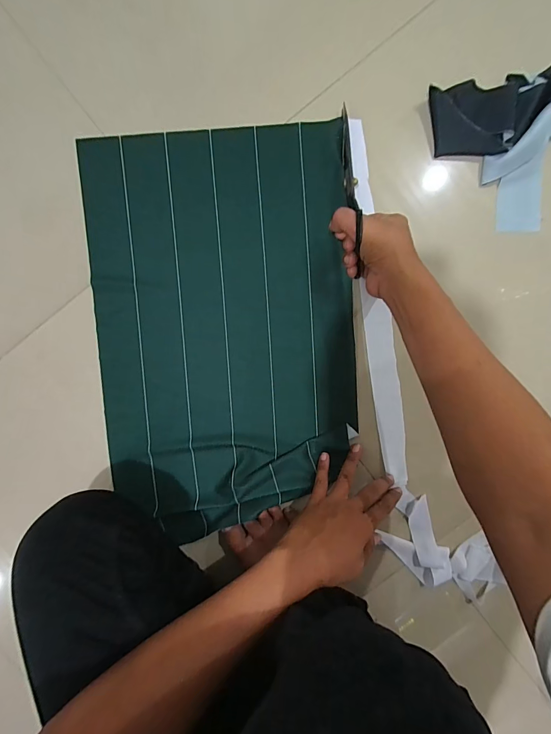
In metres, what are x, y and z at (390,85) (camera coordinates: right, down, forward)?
(0.150, -0.367, 0.455)

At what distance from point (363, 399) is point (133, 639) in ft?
1.234

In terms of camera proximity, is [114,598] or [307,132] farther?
[307,132]

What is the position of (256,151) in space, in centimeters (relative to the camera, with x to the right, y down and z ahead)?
(-2.6, -28.9, 46.5)

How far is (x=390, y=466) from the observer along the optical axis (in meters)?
0.490

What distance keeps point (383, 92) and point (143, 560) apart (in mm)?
640

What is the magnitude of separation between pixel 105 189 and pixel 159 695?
0.561m

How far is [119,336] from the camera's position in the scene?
1.579 feet

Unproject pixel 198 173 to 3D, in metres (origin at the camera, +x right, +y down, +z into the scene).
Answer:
(-0.104, -0.260, 0.467)

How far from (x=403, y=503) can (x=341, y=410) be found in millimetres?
166

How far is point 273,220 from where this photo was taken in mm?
472

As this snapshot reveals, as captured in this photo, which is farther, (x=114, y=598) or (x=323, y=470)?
(x=323, y=470)

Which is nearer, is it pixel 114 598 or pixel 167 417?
pixel 114 598

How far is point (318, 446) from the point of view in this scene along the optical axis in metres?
0.487

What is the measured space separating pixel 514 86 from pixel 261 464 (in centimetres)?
59.1

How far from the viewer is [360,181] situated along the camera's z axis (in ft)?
1.529

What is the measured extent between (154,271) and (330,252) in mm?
244

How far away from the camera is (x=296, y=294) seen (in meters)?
0.481

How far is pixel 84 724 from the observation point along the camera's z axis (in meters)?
0.262

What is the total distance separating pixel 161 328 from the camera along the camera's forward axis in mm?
480

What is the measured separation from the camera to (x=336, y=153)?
18.14 inches
